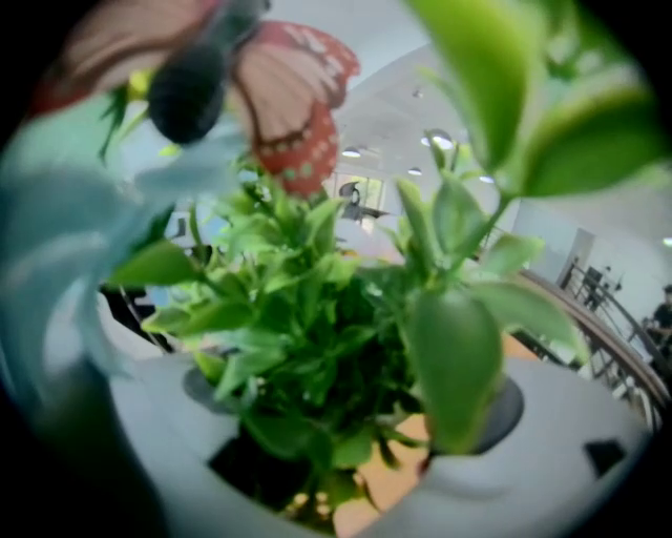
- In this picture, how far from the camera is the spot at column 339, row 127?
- 4168 mm.
